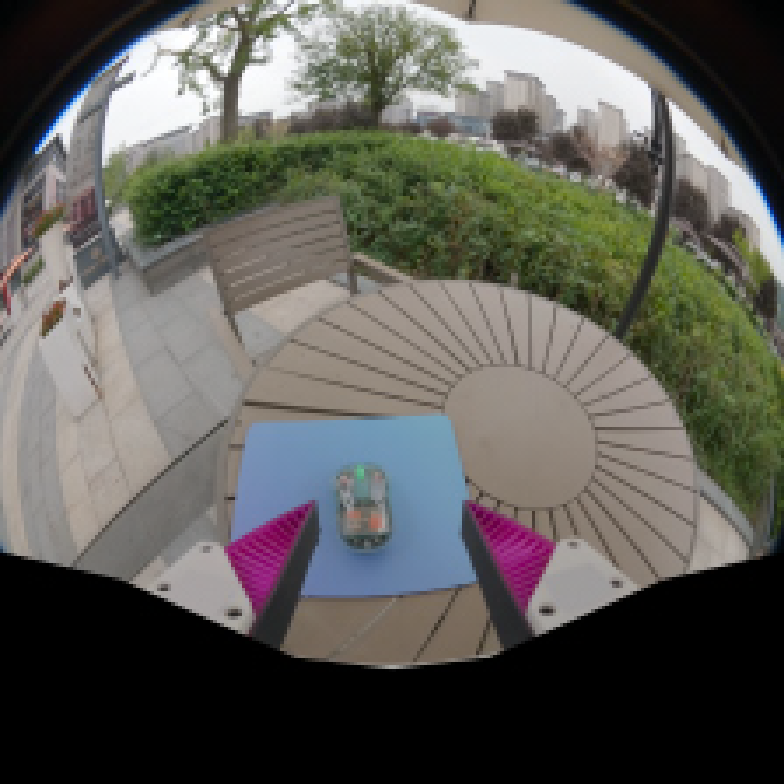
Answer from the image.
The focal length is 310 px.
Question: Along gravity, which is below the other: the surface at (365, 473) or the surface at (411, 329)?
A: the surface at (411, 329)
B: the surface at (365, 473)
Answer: A

